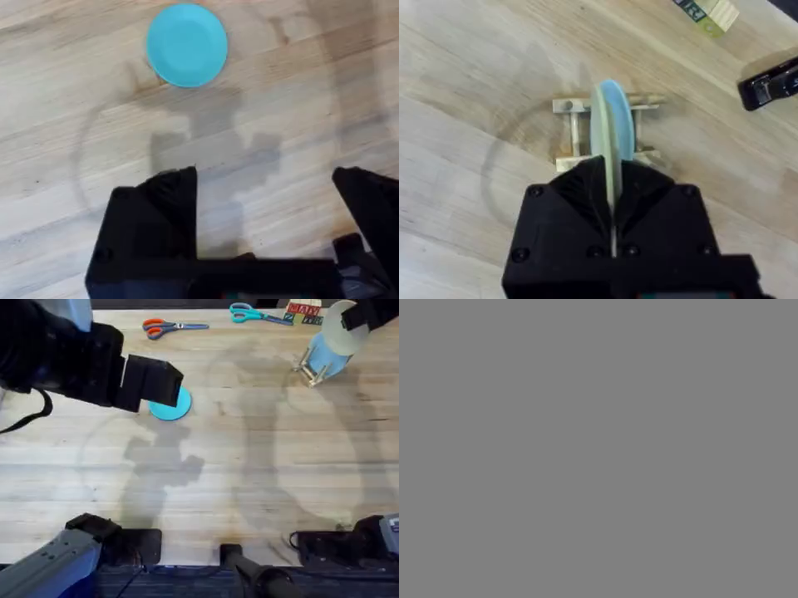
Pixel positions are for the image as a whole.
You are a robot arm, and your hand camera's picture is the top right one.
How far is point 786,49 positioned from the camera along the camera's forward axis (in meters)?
0.406

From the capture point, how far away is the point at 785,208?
435mm

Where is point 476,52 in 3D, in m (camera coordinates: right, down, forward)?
(-0.132, -0.106, 0.334)

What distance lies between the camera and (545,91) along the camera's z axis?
0.352 m

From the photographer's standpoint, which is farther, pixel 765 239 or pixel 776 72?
pixel 765 239

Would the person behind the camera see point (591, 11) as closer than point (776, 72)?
Yes

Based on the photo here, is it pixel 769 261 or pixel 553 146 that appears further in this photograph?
pixel 769 261

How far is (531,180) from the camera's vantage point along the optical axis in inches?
14.20

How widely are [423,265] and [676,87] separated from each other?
1.189 feet

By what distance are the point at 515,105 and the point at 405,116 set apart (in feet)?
0.372

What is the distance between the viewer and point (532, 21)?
341 mm

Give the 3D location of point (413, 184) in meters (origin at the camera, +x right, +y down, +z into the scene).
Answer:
(-0.201, 0.038, 0.338)

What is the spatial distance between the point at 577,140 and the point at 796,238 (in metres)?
0.361

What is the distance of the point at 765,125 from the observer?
1.356ft

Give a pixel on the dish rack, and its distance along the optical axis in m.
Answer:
(574, 133), 0.356 m

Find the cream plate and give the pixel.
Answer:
(607,137)

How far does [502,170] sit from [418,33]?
16.8 centimetres

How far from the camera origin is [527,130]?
1.160 feet

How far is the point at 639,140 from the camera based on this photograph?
0.379 metres
